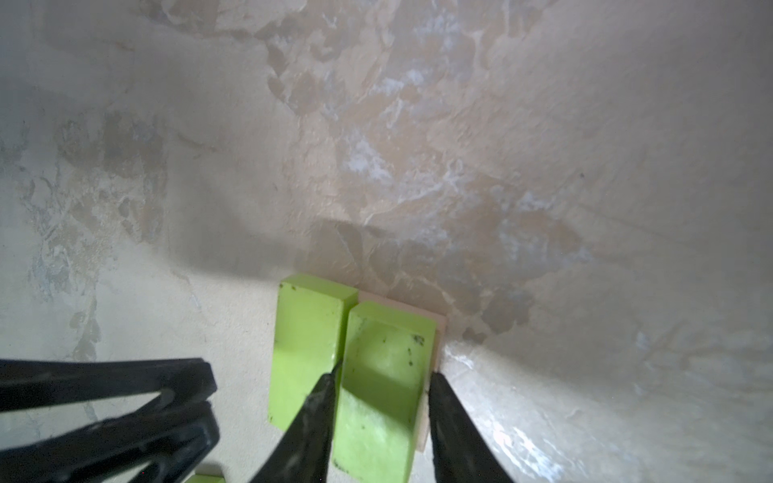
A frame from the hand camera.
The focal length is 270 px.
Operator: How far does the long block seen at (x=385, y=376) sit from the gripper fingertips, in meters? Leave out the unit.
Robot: 0.006
